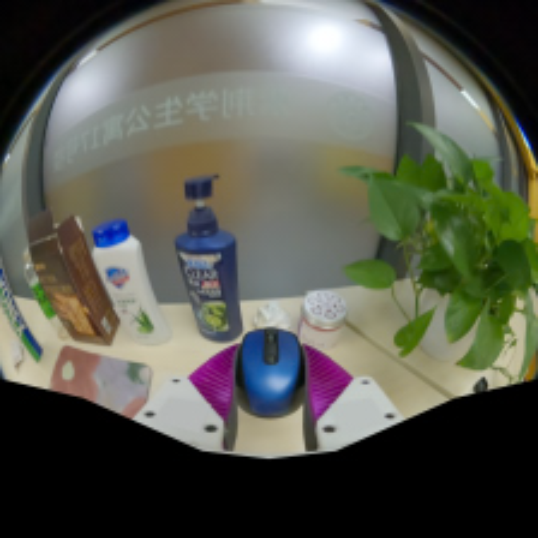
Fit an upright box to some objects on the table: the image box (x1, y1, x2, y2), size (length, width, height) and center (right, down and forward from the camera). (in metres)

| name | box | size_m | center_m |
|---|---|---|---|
| crumpled white tissue | [252, 300, 291, 329] | [0.056, 0.037, 0.037] | [0.004, 0.083, 0.335] |

